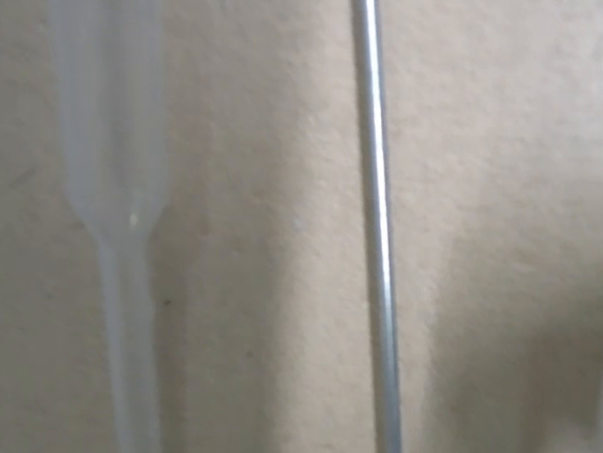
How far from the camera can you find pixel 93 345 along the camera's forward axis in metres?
0.086

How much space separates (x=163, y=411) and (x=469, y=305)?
0.049 meters

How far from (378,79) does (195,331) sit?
42 millimetres

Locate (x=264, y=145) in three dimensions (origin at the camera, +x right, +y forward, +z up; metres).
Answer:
(-0.004, 0.074, 0.009)

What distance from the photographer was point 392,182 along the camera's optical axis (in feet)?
0.232

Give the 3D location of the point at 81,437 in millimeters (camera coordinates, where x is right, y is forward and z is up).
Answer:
(-34, 91, -31)

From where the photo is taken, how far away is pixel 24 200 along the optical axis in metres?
0.083

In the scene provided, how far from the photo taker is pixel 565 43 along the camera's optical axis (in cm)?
6.2

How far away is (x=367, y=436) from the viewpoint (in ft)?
0.262

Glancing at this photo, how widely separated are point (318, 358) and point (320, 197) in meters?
0.022

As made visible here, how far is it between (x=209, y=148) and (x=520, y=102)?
39mm

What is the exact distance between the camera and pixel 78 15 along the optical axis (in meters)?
0.075

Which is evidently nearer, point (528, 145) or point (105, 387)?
point (528, 145)

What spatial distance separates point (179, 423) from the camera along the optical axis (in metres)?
0.087

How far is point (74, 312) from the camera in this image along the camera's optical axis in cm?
8.6

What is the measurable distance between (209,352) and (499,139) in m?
0.049

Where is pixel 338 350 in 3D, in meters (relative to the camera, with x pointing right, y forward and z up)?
(0.005, 0.078, -0.017)

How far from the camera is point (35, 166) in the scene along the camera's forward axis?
0.082 meters
